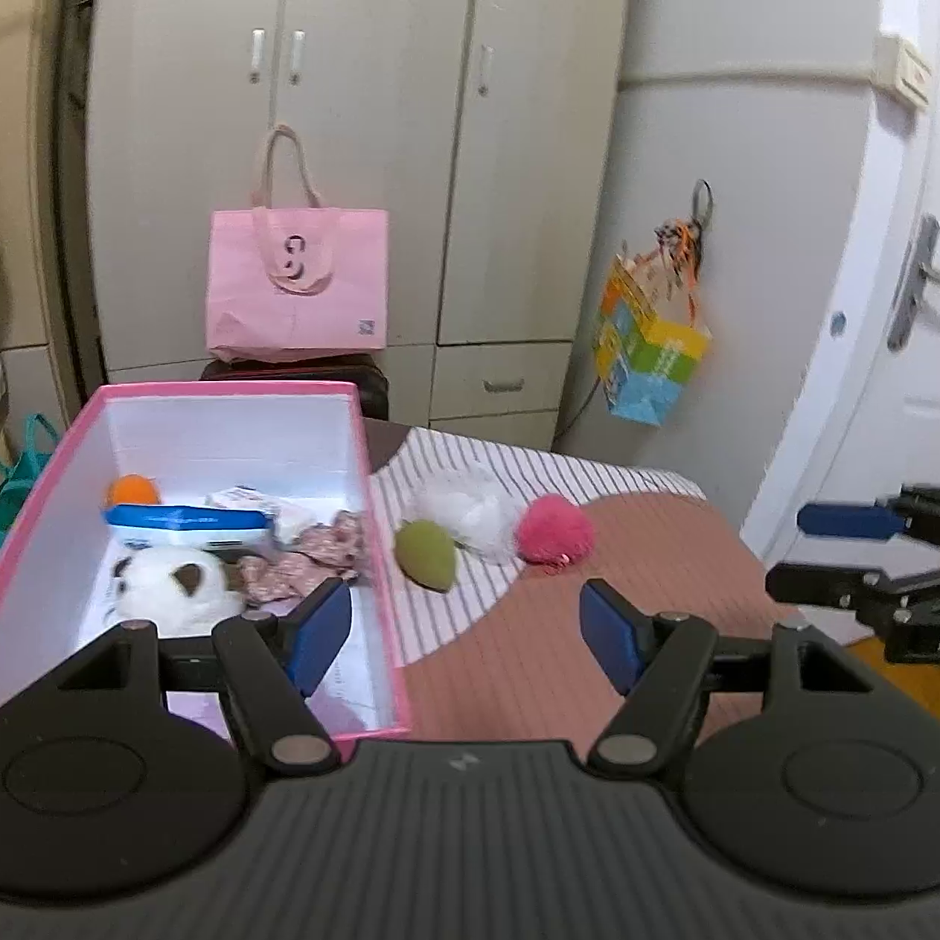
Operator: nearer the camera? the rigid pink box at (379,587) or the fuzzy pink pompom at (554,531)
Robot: The rigid pink box
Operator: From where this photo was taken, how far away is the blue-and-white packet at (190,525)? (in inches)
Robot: Approx. 12 inches
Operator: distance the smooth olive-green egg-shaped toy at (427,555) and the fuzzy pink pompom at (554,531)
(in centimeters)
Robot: Approx. 10 centimeters
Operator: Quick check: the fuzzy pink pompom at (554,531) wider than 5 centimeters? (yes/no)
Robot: Yes
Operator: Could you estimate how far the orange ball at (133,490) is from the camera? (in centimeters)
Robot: Approx. 38 centimeters
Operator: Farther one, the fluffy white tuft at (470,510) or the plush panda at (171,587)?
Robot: The fluffy white tuft
